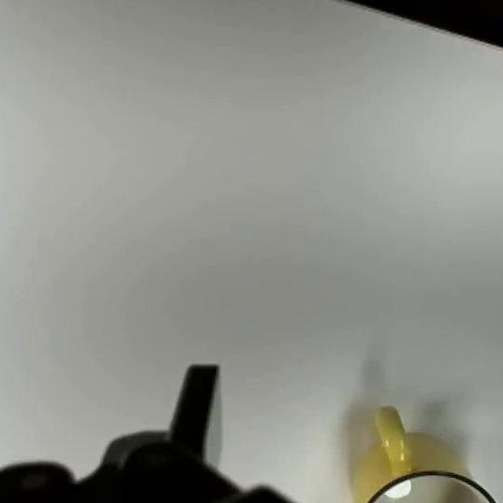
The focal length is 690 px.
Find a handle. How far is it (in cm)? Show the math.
Pixel: (390, 428)
Endpoints: (383, 407), (404, 474)
Size in pixels = √((404 − 383)² + (474 − 407)²) = 70 px
Physical size ≈ 4.4 cm
Distance from the camera = focal length × physical size ÷ size in pixels = 690 × 4.4 ÷ 70 = 43.4 cm
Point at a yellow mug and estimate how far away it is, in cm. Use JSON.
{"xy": [419, 495], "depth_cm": 51.3}
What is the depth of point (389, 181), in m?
0.472
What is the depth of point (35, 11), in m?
0.458
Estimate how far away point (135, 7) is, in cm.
45.6
